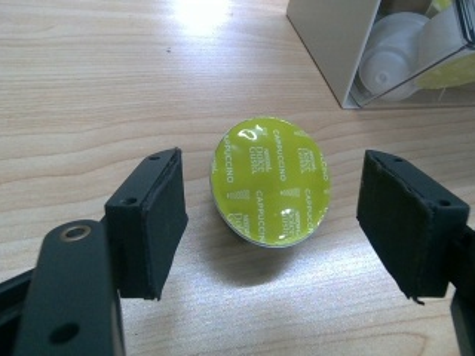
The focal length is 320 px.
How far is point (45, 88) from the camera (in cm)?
18.2
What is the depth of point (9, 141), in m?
0.157
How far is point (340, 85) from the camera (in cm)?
21.9
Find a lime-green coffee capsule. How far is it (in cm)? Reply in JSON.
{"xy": [270, 181], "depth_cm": 12.8}
